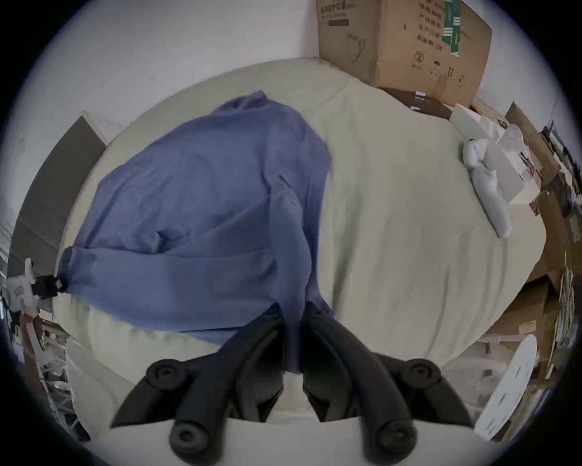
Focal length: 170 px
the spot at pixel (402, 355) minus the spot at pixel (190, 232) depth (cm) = -7.1
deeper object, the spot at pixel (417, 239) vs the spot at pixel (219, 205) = spot at pixel (219, 205)
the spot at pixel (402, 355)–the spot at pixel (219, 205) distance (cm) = 25.2
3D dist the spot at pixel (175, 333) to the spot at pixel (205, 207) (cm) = 15.2
